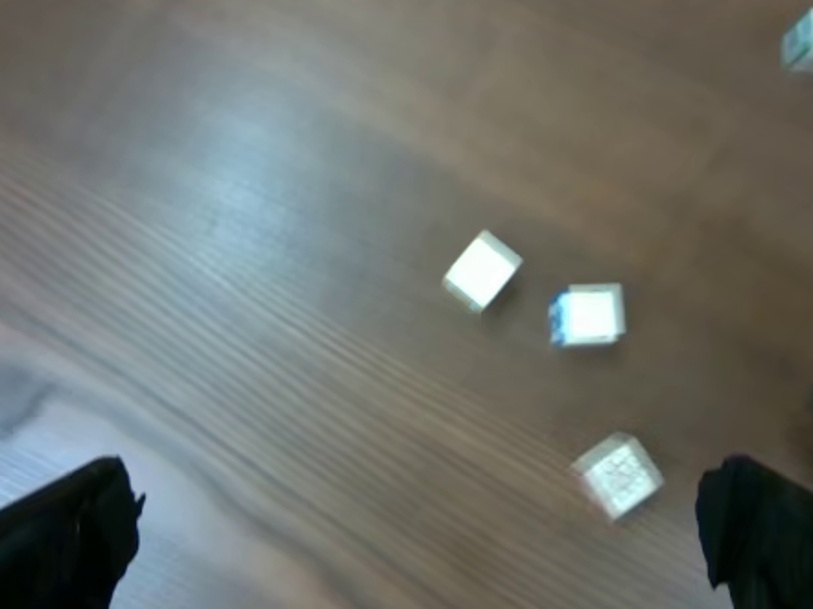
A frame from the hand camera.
Please estimate how far the cream cube at x=482, y=274 lies ahead of the gripper tips along its pointing axis. Give it in mm.
Answer:
236 millimeters
In order to align with the cream cube at x=482, y=274, should the arm translate left or right?
Answer:
right
